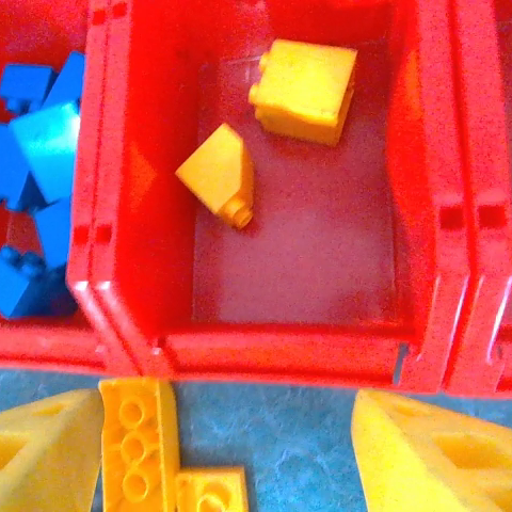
1. how much further does the gripper need to advance to be level with the containers at (266, 344)
Roughly is fine. Spell it out.
sixty millimetres
2. Gripper pointing at the containers at (266, 344) with under 50 millimetres of offset from its axis? Return a boolean.
true
